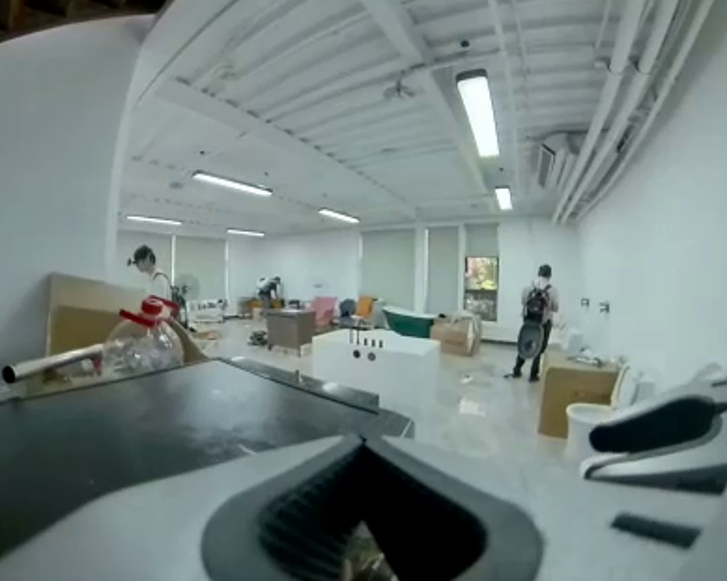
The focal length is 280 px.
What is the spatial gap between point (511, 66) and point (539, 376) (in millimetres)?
3572

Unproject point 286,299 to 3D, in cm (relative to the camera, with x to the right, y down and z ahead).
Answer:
(-156.6, 18.8, 562.9)

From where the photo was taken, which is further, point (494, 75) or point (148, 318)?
point (494, 75)

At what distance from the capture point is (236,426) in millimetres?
345

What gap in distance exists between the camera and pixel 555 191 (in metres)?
3.725

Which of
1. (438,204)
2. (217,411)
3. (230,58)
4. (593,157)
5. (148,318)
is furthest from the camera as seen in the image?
(438,204)

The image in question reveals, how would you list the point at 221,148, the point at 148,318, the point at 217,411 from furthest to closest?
the point at 221,148, the point at 148,318, the point at 217,411

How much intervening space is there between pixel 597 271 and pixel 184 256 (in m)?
6.935

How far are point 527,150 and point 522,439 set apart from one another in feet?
10.026

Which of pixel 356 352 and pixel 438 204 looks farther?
pixel 438 204

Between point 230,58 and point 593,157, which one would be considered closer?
point 230,58

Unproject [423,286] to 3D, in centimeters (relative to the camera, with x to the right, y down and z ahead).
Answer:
(111.0, -7.2, 515.1)

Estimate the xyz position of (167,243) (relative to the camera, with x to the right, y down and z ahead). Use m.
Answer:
(-3.831, -0.933, 4.836)

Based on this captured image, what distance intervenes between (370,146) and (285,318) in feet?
9.662

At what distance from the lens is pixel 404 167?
3611 mm

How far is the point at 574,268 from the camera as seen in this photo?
166.12 inches

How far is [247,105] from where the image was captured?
214.0 centimetres

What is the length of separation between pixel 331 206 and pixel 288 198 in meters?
0.786

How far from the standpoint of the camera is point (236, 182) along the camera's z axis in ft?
10.950

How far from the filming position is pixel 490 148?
2250 mm

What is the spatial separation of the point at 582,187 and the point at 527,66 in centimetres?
199.6

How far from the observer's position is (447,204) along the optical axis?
4.869m

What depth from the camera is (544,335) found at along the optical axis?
3175mm
